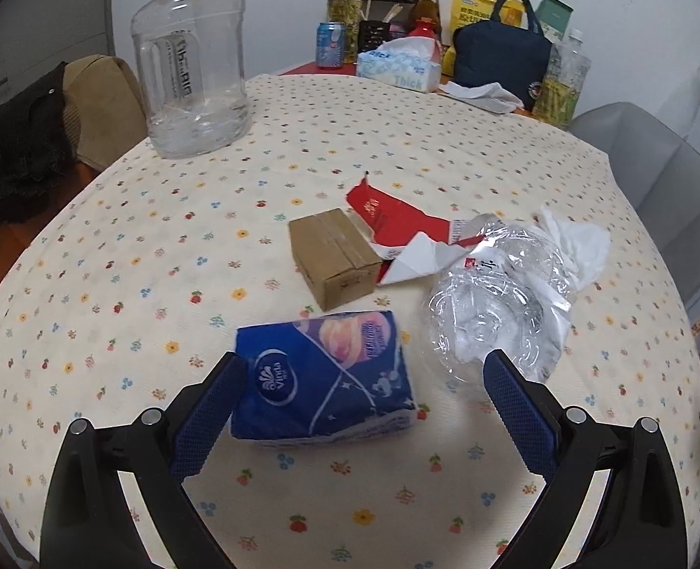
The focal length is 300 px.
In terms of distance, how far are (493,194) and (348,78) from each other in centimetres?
38.0

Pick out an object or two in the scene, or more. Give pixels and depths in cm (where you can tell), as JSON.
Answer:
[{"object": "crushed clear plastic bottle", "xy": [500, 309]}, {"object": "crumpled white tissue", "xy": [578, 246], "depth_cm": 17.6}, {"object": "small cardboard box", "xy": [333, 255], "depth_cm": 14.3}, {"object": "blue tissue pack", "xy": [324, 373], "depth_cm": 11.3}, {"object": "large clear water jug", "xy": [192, 65]}, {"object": "flowered tablecloth", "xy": [118, 250], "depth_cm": 17.2}]

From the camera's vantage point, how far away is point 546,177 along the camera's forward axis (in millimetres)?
279

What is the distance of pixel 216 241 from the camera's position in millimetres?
182

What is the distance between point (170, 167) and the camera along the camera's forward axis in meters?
0.246

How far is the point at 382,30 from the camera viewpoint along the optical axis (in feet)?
1.888

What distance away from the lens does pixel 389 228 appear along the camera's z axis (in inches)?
7.61

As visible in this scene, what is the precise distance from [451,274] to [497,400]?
6.8 centimetres

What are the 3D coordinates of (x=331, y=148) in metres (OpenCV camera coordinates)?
(-0.018, -0.131, 0.269)

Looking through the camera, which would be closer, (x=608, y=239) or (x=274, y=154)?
(x=608, y=239)

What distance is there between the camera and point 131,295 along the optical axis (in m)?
0.150

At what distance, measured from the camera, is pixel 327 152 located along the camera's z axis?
26.4cm

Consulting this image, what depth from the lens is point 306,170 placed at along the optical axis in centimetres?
23.8

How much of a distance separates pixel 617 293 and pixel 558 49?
503 mm

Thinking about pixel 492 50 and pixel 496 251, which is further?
pixel 492 50

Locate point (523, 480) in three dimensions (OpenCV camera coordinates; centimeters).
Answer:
(7.8, 9.2, 9.9)

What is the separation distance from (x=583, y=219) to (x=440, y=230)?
7.09 inches

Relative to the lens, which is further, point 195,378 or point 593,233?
point 593,233
